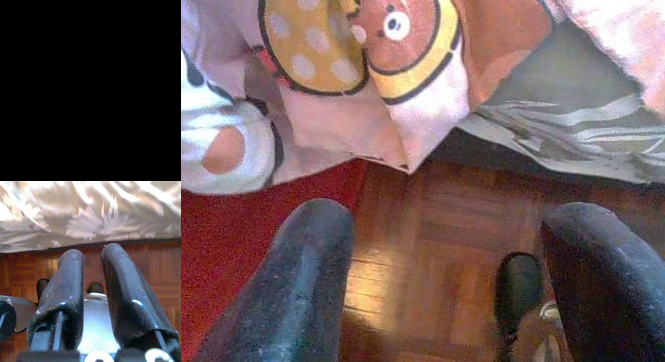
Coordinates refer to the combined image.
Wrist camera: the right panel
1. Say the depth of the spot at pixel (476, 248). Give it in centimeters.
Its depth is about 66.9 cm.
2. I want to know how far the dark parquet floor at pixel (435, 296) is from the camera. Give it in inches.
It's roughly 26.0 in from the lens.
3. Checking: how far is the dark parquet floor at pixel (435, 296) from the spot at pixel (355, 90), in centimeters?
It comes to 47.1 cm.
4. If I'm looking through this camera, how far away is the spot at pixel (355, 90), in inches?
About 10.2 in.
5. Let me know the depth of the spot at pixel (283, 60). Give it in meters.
Roughly 0.253 m from the viewpoint.
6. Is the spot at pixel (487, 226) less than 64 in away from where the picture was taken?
yes
